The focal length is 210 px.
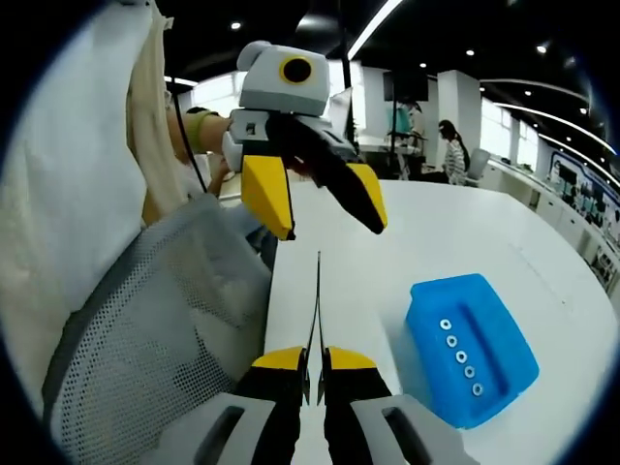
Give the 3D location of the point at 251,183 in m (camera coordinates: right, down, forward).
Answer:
(-0.035, -0.038, 0.110)

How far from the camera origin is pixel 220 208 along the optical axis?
0.822ft

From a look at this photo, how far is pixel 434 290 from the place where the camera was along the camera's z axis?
0.672ft

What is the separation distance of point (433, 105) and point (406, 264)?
487.7 cm

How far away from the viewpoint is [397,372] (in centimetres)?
17.1

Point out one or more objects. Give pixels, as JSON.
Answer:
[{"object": "thin steel tweezers", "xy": [317, 301]}]

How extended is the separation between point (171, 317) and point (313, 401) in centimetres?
16.3

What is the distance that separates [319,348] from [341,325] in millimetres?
39

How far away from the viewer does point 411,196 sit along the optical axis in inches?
22.59

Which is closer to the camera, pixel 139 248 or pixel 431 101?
pixel 139 248

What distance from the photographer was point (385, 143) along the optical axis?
1933 mm

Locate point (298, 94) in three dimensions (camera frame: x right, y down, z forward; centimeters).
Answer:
(-1.1, -12.8, 13.4)

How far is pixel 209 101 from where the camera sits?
3149 mm

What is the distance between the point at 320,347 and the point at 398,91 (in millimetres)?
1924

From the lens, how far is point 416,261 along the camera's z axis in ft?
1.039

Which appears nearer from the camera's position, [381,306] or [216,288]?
[216,288]

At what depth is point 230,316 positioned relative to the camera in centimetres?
22.8
